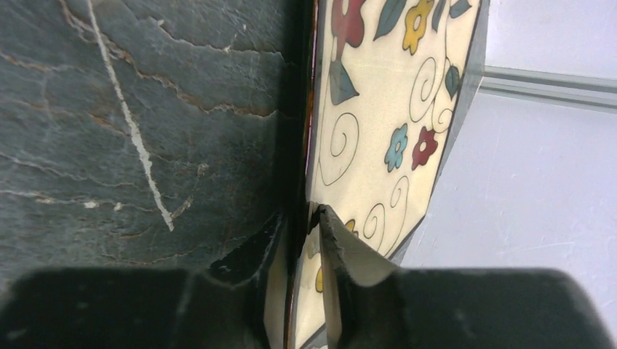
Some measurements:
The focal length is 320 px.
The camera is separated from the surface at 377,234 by 9.4 in.
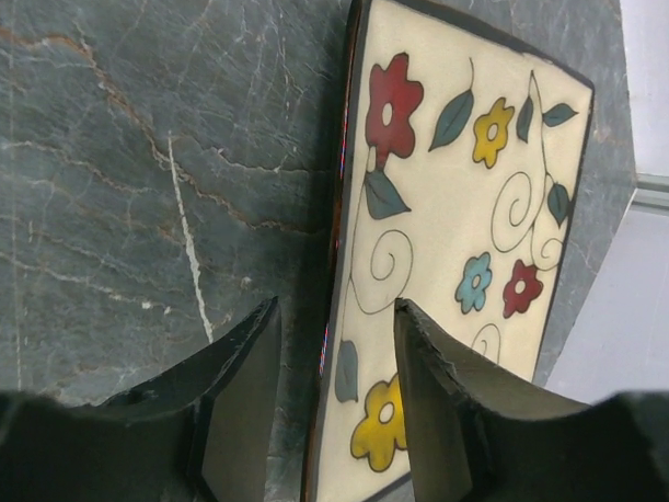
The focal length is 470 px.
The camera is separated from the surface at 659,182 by 19.0 in.
